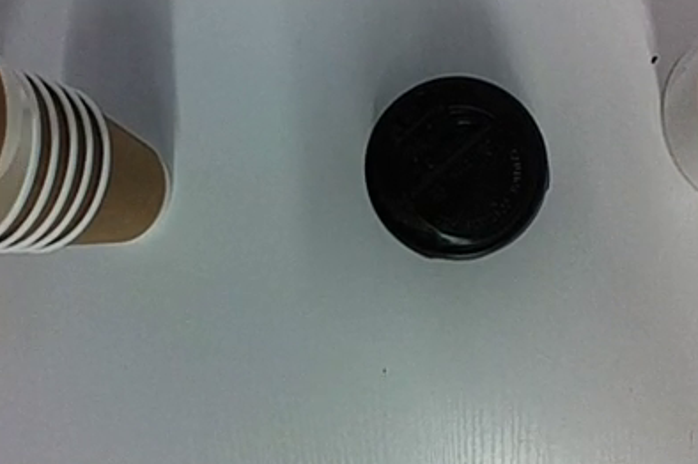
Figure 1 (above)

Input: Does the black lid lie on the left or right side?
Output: right
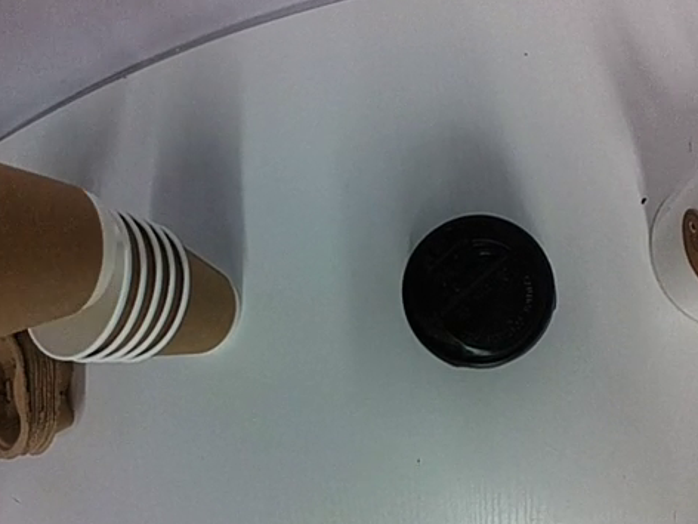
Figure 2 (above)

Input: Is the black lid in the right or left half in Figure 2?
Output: right
